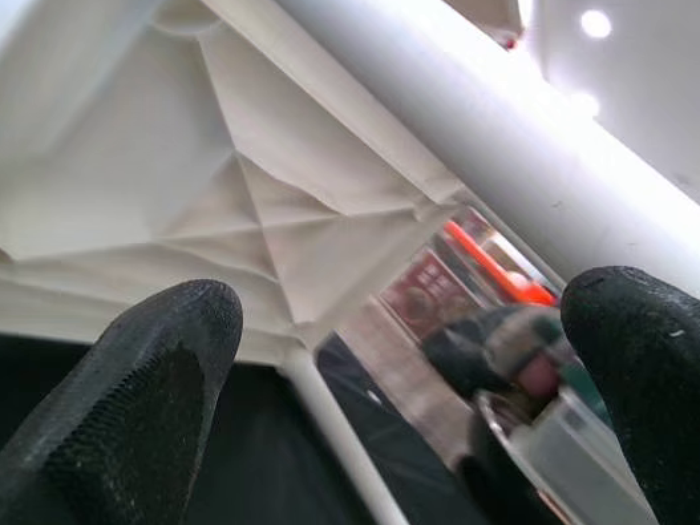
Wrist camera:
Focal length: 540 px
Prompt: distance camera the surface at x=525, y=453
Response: About 0.929 m

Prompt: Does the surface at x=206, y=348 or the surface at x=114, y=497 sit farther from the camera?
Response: The surface at x=206, y=348

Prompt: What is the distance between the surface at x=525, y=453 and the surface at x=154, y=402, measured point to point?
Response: About 0.969 m

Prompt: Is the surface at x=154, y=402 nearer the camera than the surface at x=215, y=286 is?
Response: Yes

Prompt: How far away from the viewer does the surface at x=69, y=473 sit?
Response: About 0.058 m

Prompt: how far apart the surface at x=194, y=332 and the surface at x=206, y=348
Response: About 0.006 m

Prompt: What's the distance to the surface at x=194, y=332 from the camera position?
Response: About 0.081 m

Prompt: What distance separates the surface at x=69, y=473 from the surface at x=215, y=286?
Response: About 0.042 m

